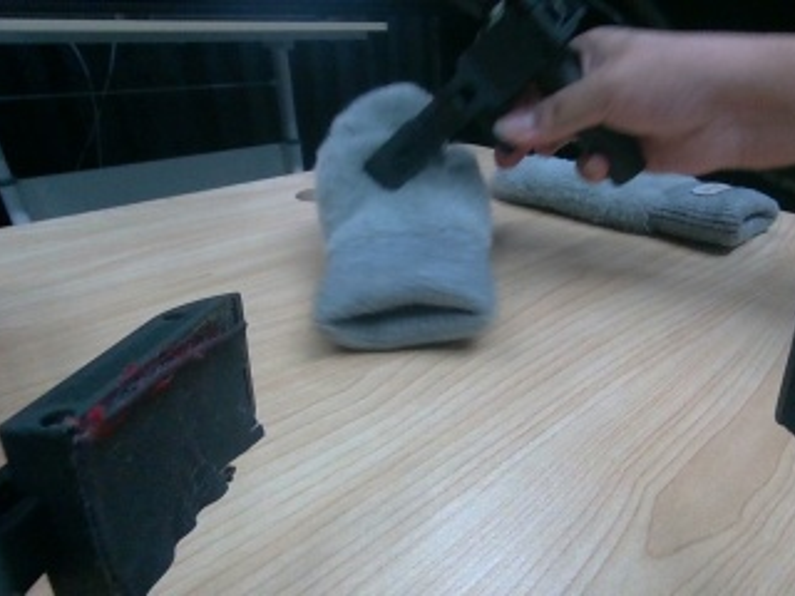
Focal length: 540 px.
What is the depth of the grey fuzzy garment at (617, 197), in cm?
41.0
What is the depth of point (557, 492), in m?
0.17
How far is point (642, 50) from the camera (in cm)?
25.0
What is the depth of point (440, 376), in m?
0.23
